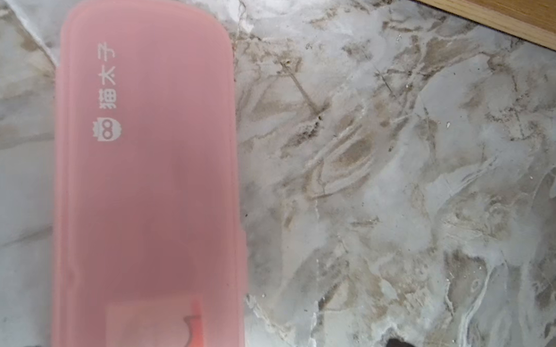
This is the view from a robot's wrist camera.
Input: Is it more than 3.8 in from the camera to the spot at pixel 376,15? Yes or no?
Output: Yes.
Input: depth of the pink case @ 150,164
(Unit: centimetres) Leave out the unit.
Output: 13.3
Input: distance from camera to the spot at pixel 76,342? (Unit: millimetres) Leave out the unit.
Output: 117
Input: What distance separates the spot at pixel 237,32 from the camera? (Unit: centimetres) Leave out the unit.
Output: 17.7
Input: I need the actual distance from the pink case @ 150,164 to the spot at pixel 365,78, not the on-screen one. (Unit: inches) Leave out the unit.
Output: 5.3
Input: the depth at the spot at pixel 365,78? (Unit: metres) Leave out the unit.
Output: 0.211
